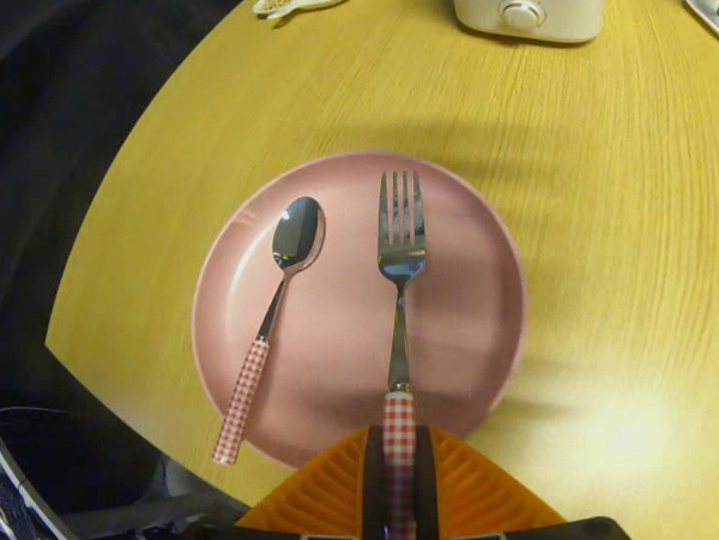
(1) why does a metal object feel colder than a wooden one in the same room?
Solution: Metal conducts heat away from your skin faster than wood does, so it feels colder at the same temperature.
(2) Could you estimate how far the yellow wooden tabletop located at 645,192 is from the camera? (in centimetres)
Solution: 19.9
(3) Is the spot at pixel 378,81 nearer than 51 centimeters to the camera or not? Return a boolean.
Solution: true
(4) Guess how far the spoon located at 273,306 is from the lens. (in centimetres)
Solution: 24.9
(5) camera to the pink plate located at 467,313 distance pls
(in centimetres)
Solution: 21.1
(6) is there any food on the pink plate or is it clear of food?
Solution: It's clear of food.
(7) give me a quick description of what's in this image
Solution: An orange gripper is at the checkered handle of a fork over a pink plate that also has a matching spoon on it, all on a yellowish wooden table.
